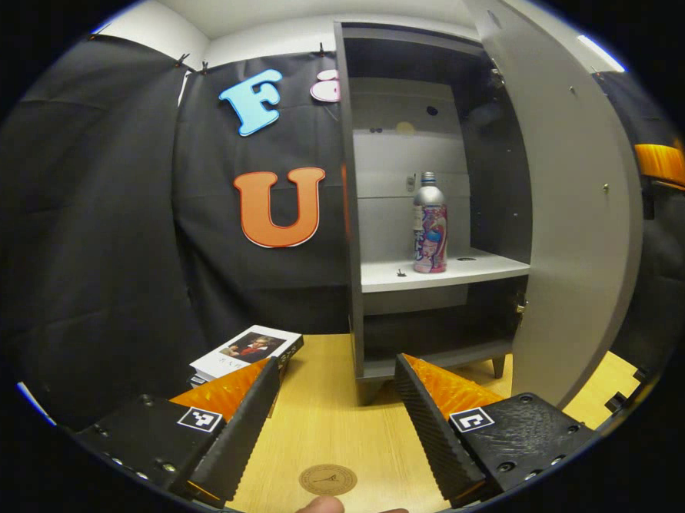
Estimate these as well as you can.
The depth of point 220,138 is 28.3in.
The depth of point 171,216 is 26.9in.
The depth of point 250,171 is 29.4in.
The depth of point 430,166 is 22.6in.
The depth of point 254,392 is 3.9in.
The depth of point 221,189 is 29.3in.
